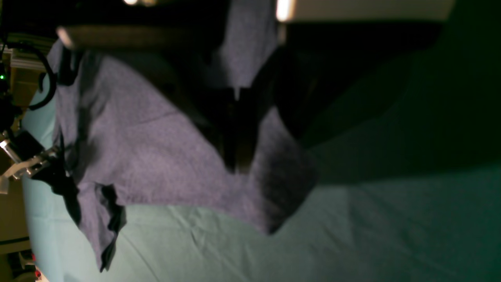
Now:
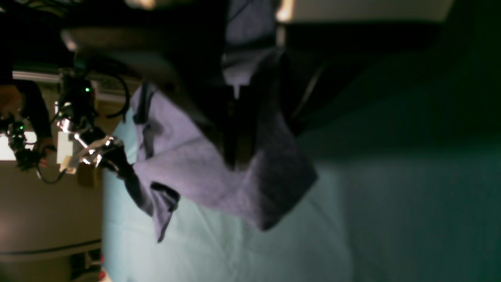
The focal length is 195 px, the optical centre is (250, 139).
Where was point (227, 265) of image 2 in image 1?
[192, 236]
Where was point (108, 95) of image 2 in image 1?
[23, 61]
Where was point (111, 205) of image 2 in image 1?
[33, 196]
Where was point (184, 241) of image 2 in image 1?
[132, 222]
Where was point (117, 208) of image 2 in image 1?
[40, 200]
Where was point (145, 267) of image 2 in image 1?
[83, 260]
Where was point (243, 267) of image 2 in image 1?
[213, 233]
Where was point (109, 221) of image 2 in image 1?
[33, 216]
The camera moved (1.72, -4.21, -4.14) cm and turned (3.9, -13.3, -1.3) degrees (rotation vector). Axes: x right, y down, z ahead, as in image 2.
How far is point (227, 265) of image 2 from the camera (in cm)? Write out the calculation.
Same point in image 1: (192, 236)
Lens distortion: too large to triangulate
Depth ≈ 28.4 cm
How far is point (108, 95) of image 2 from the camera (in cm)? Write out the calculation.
Same point in image 1: (23, 61)
Lens distortion: too large to triangulate
Depth ≈ 97.6 cm
